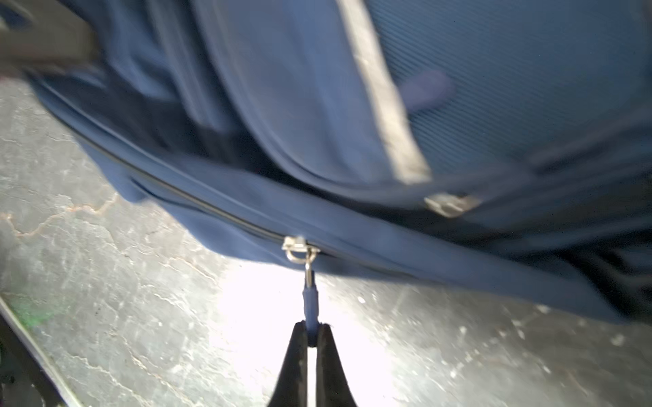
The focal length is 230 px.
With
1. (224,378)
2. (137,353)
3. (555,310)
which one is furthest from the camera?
(137,353)

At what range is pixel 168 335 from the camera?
199 millimetres

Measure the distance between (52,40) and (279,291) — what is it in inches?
6.72

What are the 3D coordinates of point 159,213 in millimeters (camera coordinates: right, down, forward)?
(-143, 9, 214)

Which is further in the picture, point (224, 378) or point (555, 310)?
point (224, 378)

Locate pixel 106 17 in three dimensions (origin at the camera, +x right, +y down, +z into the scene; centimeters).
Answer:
(-9.4, -8.0, 10.4)

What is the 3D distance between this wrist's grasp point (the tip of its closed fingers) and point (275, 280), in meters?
0.092

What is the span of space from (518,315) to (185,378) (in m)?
0.251

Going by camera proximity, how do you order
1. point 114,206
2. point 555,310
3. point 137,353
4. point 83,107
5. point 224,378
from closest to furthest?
1. point 83,107
2. point 555,310
3. point 224,378
4. point 137,353
5. point 114,206

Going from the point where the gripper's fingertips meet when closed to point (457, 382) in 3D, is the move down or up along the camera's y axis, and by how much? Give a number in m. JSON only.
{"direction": "down", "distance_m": 0.058}

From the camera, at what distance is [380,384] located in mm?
157

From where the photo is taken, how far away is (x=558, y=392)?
135 mm

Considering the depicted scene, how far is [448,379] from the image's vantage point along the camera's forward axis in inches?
5.84

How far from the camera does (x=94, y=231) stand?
0.230 meters

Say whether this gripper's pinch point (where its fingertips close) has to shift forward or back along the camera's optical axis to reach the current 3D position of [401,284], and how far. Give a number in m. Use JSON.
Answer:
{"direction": "forward", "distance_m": 0.066}

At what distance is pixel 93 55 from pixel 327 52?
0.103m

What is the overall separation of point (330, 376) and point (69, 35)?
155mm

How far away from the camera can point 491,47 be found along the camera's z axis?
3.59 inches

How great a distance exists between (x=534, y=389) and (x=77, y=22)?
0.979ft

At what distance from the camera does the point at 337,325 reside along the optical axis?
0.167m

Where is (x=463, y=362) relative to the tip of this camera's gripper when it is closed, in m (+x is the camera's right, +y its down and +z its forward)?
(0.099, 0.046, 0.053)

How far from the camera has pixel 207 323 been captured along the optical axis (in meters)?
0.191

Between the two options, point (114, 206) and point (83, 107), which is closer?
point (83, 107)

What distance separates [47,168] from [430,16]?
0.384 m

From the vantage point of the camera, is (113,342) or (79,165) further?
(79,165)

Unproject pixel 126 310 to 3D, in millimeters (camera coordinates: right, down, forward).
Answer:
(-173, 93, 212)

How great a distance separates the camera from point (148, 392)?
0.198 metres
